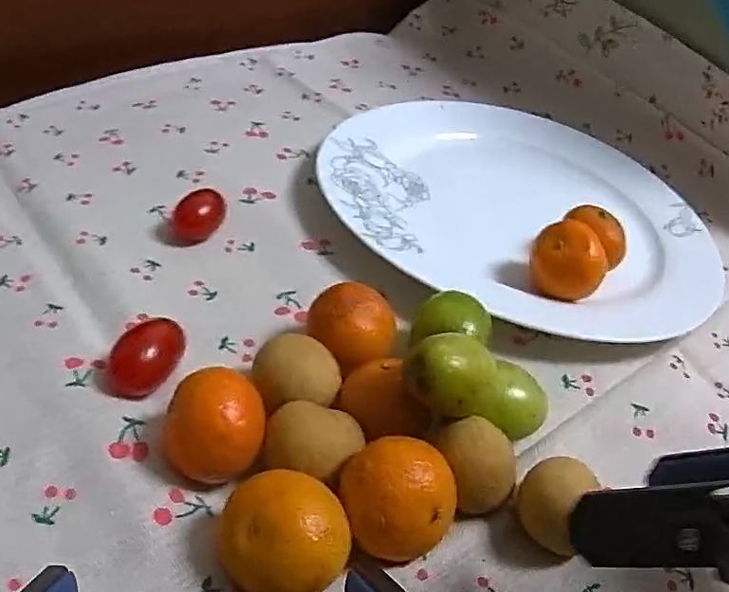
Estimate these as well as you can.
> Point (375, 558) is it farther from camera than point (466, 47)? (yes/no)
no
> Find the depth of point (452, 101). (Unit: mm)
413 mm
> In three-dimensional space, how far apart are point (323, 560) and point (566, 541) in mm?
74 mm
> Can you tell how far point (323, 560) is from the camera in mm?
166 mm
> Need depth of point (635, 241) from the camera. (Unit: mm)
345 mm
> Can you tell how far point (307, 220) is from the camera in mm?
316 mm
